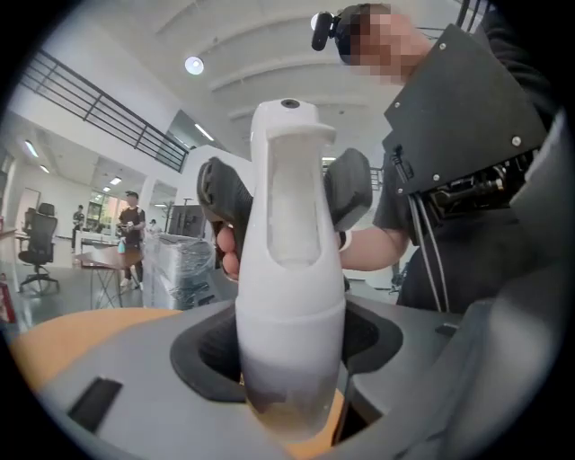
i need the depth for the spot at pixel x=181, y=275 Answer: approx. 4.1 ft
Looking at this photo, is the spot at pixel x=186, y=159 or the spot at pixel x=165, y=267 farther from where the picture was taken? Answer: the spot at pixel x=186, y=159
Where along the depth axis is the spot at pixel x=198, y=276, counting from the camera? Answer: approx. 4.7 ft
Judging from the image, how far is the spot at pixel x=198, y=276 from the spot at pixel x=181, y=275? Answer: approx. 0.7 ft
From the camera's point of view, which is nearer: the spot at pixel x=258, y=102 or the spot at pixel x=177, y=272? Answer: the spot at pixel x=177, y=272
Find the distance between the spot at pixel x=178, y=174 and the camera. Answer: approx. 14.4 ft
